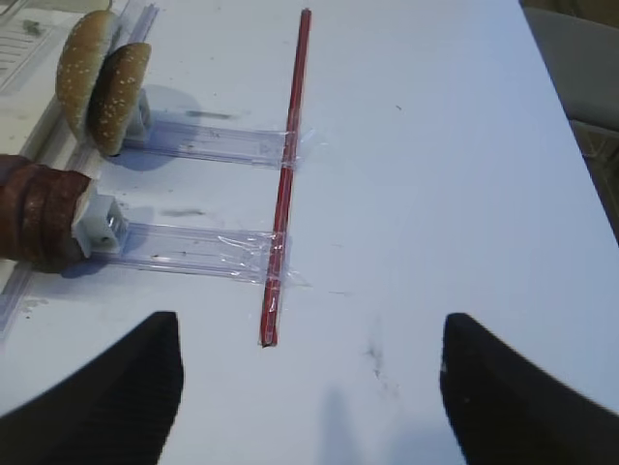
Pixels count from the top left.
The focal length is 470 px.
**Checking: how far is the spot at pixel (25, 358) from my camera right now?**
It's roughly 284mm from the lens.

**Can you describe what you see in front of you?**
I see a white surface with a thin red rod lying across two clear plastic strips. On the left are sesame-seeded bun pieces and round brown pieces that look like burger patties, next to small whitish blocks. Two dark fingers show at the bottom, and much of the surface on the right is empty.

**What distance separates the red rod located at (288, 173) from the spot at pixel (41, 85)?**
Straight line: 238mm.

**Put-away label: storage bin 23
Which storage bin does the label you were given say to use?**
Storage bin 23

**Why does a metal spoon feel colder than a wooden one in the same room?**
Metal conducts heat away from your hand faster than wood does.

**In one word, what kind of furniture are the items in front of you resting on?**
Table

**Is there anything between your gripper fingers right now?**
No, my gripper fingers are apart and not holding anything.

